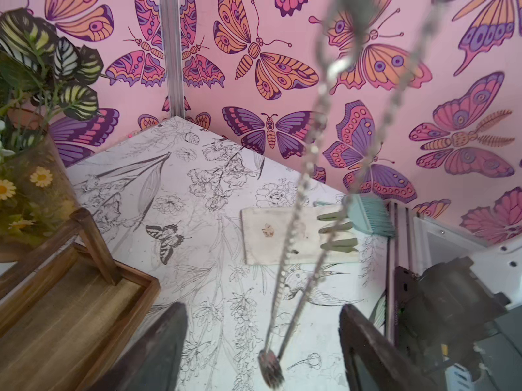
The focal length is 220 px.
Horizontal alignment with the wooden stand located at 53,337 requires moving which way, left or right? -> Left.
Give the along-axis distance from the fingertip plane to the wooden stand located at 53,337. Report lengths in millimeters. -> Roughly 112 millimeters.
